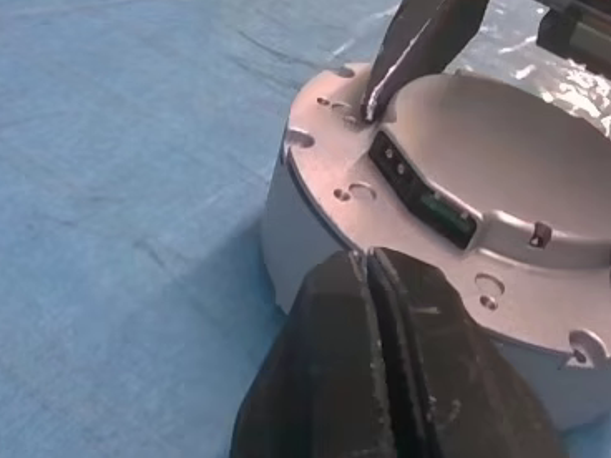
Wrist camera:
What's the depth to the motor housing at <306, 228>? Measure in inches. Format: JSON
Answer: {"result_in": 4.8}
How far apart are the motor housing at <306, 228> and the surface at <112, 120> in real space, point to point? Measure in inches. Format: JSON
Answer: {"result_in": 3.3}
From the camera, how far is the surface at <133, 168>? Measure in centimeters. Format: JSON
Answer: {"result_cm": 16.6}
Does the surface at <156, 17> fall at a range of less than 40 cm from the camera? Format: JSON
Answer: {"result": true}
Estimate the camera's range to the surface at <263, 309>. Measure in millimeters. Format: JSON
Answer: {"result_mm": 141}
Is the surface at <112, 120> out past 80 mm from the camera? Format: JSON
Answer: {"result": true}
